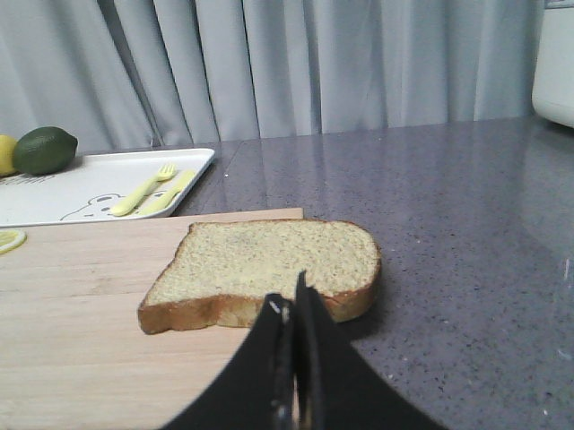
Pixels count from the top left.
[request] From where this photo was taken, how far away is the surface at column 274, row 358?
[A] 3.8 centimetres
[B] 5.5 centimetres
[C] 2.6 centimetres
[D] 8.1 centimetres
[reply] D
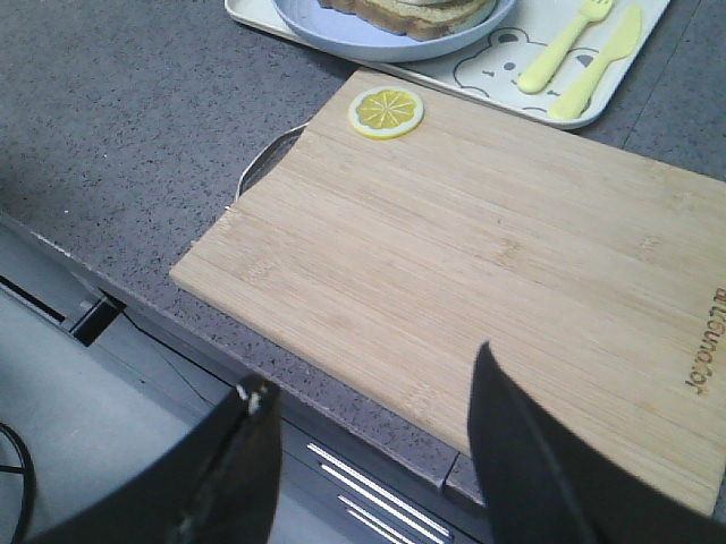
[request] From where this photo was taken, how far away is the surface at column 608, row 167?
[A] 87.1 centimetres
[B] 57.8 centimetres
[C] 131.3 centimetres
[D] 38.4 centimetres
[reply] D
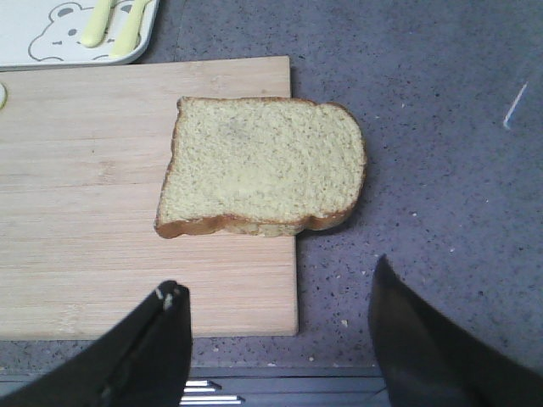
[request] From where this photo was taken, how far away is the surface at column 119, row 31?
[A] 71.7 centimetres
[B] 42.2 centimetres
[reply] B
